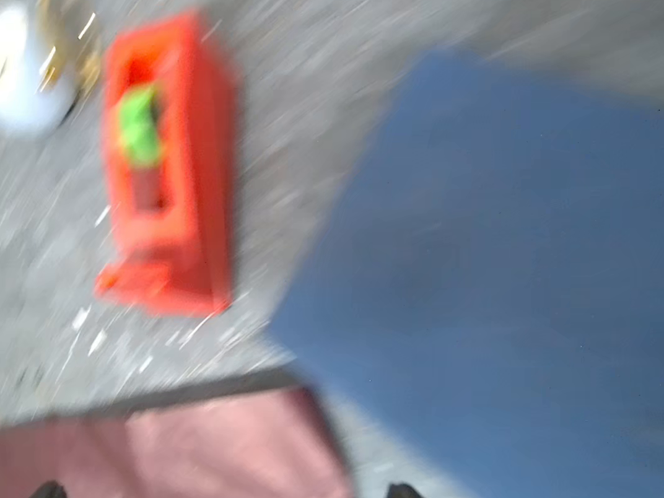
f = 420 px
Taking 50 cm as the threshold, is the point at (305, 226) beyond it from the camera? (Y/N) N
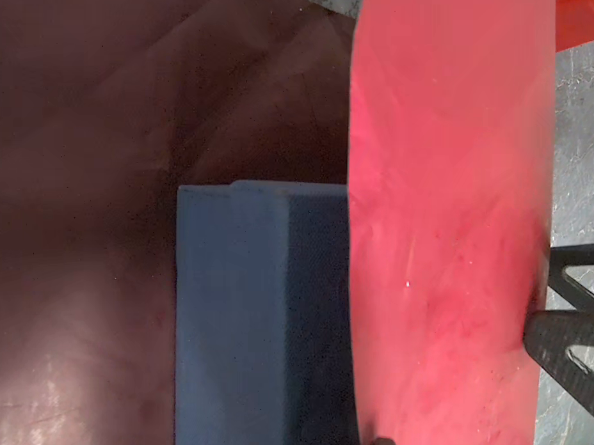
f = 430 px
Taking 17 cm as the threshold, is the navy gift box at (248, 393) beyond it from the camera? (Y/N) N
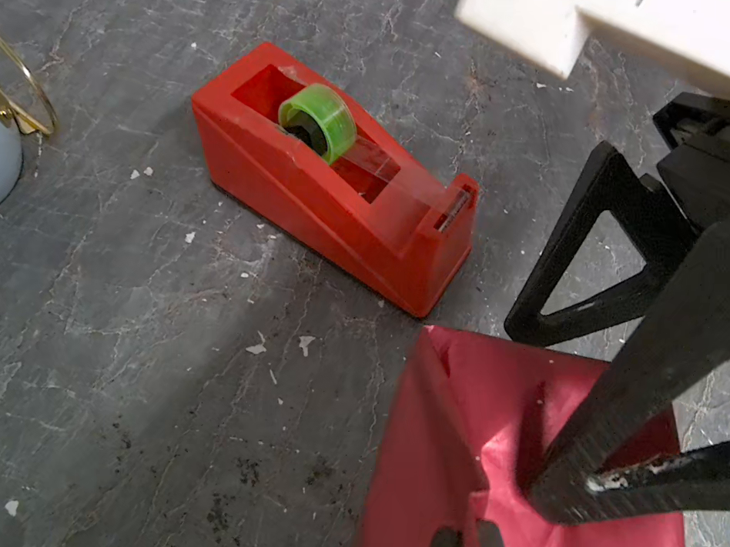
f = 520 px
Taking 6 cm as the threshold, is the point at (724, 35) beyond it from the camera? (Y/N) Y
